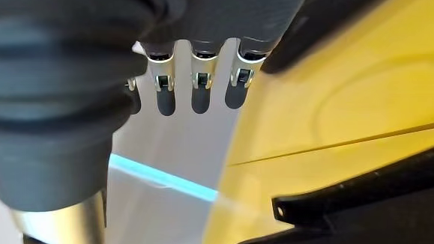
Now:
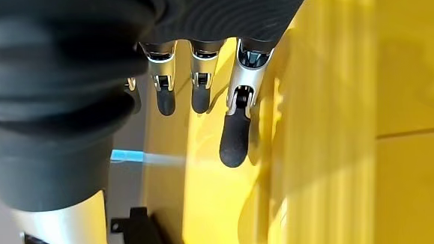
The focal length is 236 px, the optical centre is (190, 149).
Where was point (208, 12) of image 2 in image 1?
on the gripper
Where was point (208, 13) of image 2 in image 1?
on the gripper
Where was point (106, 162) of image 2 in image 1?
on the gripper
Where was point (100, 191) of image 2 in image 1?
on the gripper
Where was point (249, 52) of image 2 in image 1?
on the gripper
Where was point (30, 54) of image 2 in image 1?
on the gripper
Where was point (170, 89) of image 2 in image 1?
on the gripper
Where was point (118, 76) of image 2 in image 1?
on the gripper
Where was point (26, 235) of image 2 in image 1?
on the gripper
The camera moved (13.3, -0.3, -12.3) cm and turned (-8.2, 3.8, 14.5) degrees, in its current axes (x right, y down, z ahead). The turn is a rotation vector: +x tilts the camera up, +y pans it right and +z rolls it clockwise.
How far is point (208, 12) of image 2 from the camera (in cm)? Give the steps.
Match in image 1: it moves with the camera, so can't triangulate
Depth ≈ 7.2 cm
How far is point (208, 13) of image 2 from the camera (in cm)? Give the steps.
Match in image 1: it moves with the camera, so can't triangulate
Depth ≈ 7.3 cm
